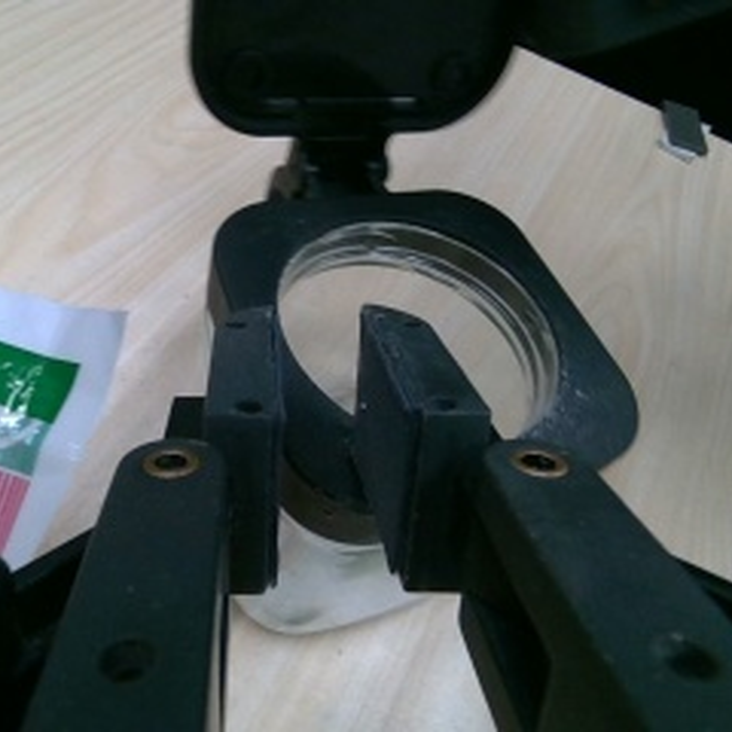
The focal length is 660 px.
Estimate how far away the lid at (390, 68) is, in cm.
14.6
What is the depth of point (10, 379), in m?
0.121
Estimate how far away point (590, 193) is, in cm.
31.8
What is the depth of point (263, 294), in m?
0.121
